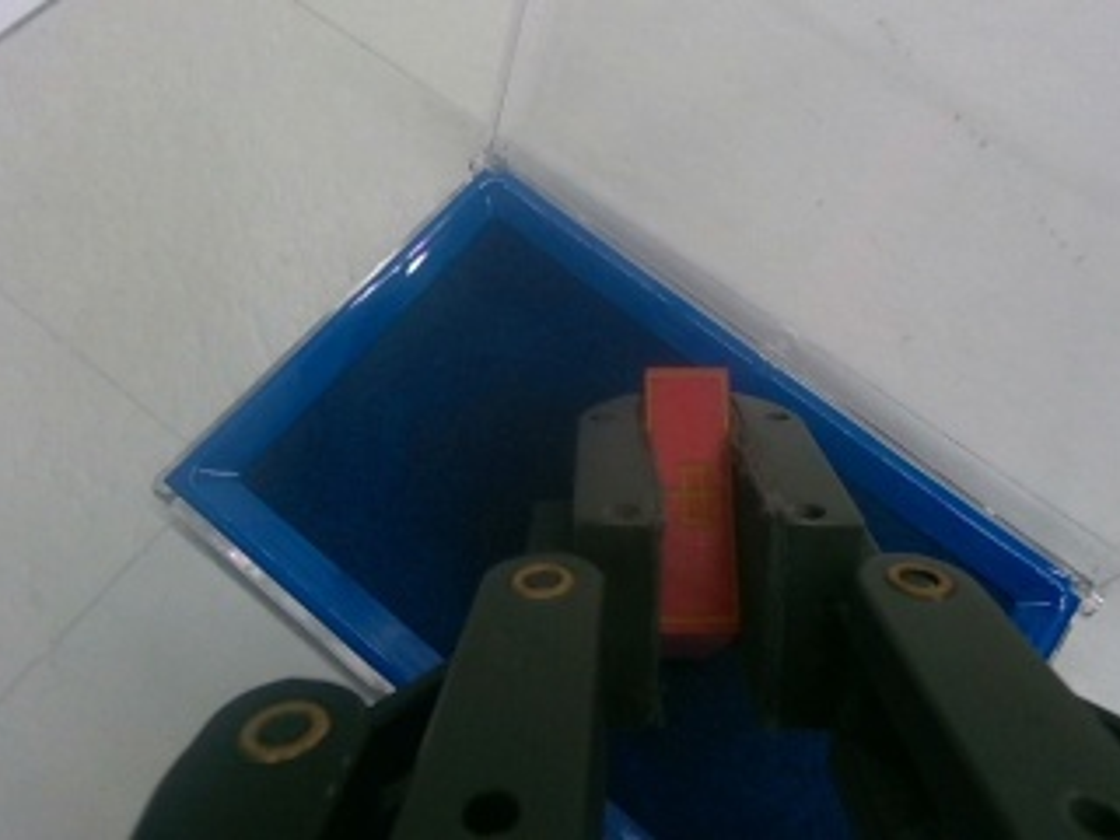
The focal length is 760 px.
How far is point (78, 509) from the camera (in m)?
0.139
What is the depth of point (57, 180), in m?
0.160
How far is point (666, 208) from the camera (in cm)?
16.7
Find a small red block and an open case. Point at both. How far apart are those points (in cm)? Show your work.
Small red block: pixel (691, 502), depth: about 9.4 cm
Open case: pixel (400, 421), depth: about 13.1 cm
Gap across the image: about 4.7 cm
Depth gap = 13.1 - 9.4 = 3.7 cm
Distance = sqrt(gap across the image^2 + depth gap^2) = sqrt(4.7^2 + 3.7^2) = 6.0 cm
